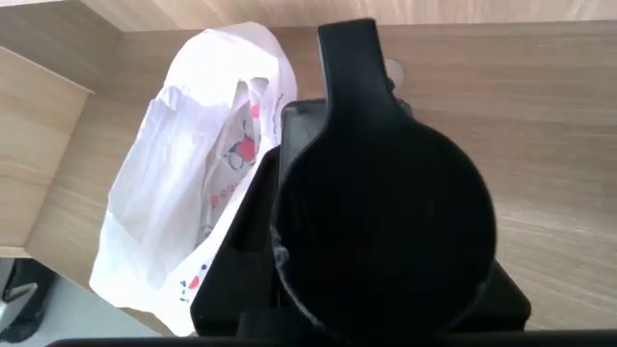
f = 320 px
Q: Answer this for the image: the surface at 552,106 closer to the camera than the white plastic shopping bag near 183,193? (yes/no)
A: Yes.
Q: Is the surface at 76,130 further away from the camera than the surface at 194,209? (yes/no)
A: Yes.
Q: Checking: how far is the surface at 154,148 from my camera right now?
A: Approximately 0.422 m.
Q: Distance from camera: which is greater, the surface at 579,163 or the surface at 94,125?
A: The surface at 94,125.
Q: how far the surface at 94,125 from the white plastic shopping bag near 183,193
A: Approximately 0.308 m.
